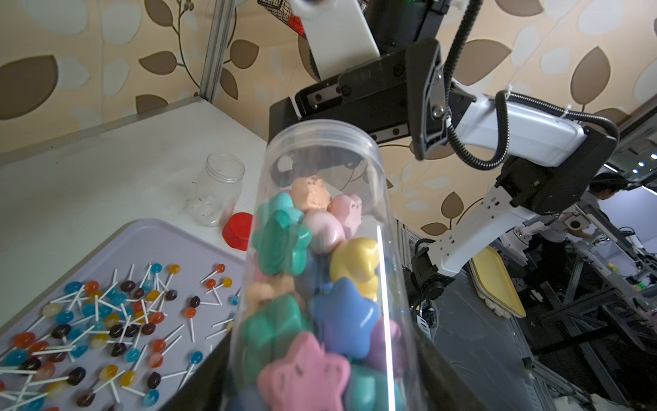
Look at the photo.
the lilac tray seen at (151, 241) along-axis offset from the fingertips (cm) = 24.6
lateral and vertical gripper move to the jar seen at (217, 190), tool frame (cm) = left: 18.7, down: 6.8
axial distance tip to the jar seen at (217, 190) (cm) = 29.7
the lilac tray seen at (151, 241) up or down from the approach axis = down
